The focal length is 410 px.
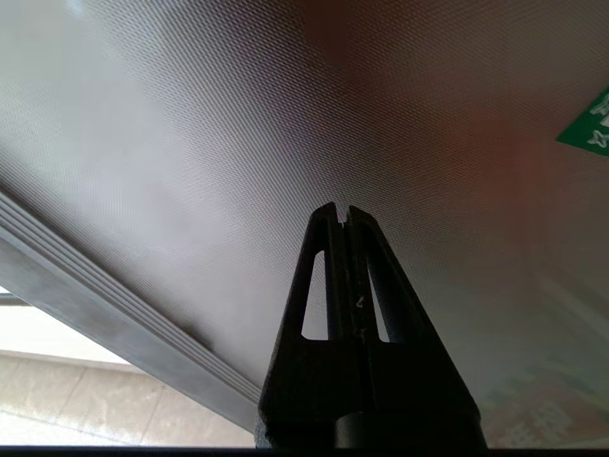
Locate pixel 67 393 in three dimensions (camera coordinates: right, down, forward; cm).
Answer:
(-116.4, 80.7, 198.8)

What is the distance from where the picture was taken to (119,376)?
190.9cm

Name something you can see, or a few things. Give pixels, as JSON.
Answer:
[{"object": "door glass", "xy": [185, 146]}]

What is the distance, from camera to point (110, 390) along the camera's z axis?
187.5 centimetres

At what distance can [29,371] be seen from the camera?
7.294ft

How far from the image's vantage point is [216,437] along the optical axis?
1.502 metres

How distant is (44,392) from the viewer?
81.12 inches

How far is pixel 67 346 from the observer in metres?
1.883

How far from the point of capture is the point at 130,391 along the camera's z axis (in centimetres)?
182.5

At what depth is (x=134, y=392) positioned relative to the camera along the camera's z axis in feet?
5.935

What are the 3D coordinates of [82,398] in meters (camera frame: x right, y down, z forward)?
(-1.059, 0.806, 1.927)
